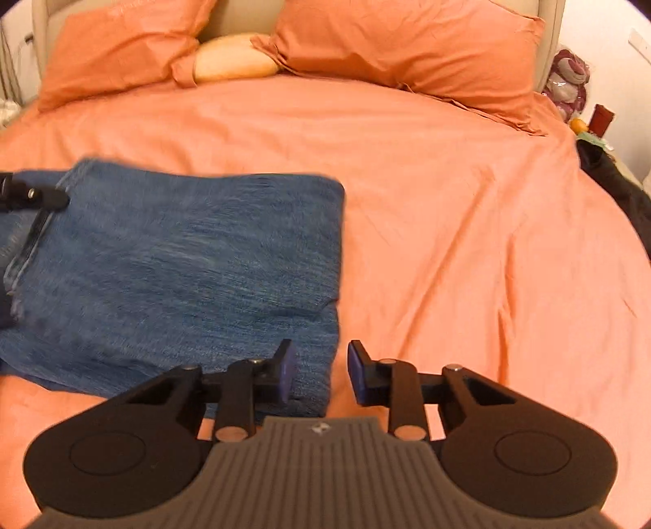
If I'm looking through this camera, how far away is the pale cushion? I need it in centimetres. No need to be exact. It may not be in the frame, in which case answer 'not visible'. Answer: 51
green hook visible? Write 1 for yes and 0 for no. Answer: 0
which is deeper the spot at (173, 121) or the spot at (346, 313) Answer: spot at (173, 121)
